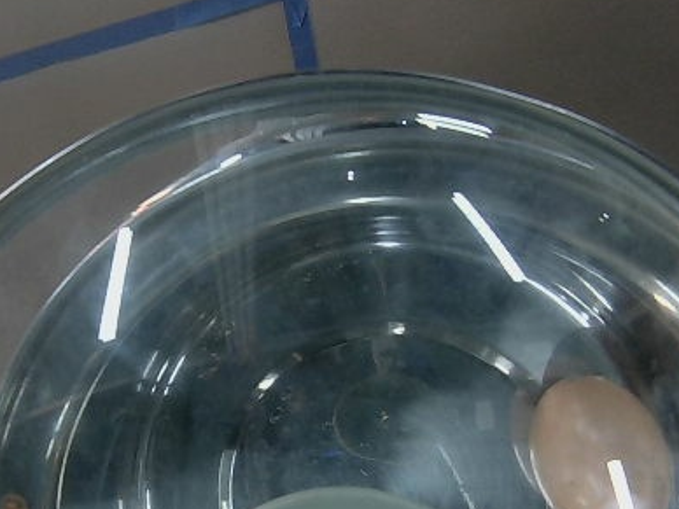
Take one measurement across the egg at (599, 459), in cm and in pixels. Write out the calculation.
Actual size ≈ 3.4 cm
Endpoints: (536, 481), (663, 438)
Size in pixels = √((663 − 536)² + (481 − 438)²) = 134 px
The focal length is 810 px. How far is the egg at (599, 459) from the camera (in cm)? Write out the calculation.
Distance from the camera = focal length × actual size ÷ size in pixels = 810 × 3.4 ÷ 134 = 20.6 cm
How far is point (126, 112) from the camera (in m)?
0.35
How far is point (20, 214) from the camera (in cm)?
19.9
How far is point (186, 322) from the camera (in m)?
0.22
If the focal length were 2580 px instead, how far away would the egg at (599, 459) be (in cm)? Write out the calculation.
Distance from the camera = focal length × actual size ÷ size in pixels = 2580 × 3.4 ÷ 134 = 65.5 cm
